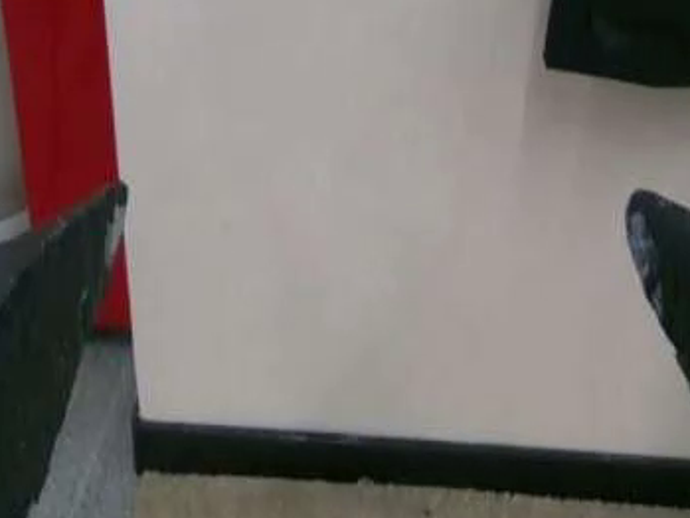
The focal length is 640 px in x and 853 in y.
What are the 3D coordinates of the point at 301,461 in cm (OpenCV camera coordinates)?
(-5.2, 17.4, 75.3)

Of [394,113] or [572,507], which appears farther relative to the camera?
[572,507]

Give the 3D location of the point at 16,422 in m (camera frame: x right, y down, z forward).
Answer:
(-0.046, 0.017, 0.089)

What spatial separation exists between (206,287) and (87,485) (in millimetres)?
245

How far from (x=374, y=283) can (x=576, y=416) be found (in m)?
0.261

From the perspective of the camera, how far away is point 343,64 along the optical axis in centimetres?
57.8

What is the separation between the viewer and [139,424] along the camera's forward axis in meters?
0.738

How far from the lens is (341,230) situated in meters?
0.644

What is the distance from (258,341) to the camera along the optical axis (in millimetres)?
697

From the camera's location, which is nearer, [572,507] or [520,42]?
[520,42]

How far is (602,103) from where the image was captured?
592 mm

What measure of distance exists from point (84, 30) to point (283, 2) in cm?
28.0

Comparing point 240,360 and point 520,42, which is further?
point 240,360

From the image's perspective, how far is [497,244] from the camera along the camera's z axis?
0.649 metres

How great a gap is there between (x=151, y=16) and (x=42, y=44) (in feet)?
0.735

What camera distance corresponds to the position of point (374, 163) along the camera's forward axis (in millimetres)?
616

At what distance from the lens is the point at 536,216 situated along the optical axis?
2.088ft

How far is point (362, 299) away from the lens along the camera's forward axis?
2.216ft

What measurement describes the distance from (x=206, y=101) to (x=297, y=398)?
27.5 cm

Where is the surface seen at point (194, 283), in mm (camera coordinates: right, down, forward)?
(-158, 18, 670)

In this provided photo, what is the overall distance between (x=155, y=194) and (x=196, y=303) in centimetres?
10.2
